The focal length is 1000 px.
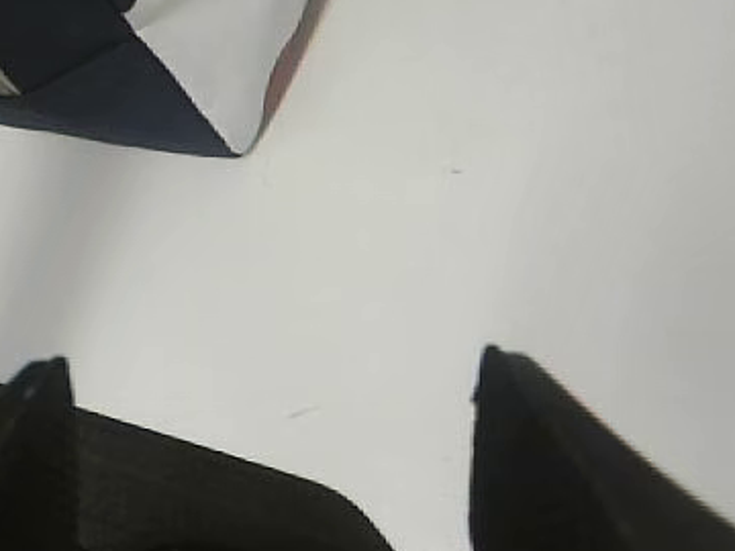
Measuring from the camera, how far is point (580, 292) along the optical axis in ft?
1.346

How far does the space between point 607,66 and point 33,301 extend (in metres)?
0.277

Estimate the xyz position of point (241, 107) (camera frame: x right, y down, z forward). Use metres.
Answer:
(-0.055, -0.073, 0.430)

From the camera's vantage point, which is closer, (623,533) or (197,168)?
(623,533)

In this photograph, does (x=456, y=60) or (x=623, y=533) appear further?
(x=456, y=60)

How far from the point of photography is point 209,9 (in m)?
0.388

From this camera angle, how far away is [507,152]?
0.431 m

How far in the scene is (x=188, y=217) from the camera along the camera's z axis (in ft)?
1.490

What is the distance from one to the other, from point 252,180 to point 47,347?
12.1cm

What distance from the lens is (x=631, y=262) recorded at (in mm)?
409

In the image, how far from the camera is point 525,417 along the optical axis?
103mm

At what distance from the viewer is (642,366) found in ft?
1.308

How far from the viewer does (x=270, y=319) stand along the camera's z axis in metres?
0.434

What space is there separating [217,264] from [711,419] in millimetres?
210

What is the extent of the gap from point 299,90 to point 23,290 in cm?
16.0

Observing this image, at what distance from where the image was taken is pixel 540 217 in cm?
42.1

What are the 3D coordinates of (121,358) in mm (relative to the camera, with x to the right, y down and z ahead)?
(-110, 37, 443)

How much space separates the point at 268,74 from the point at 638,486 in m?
0.362

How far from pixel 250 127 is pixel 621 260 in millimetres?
167

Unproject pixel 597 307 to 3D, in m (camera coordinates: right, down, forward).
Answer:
(0.090, 0.012, 0.408)
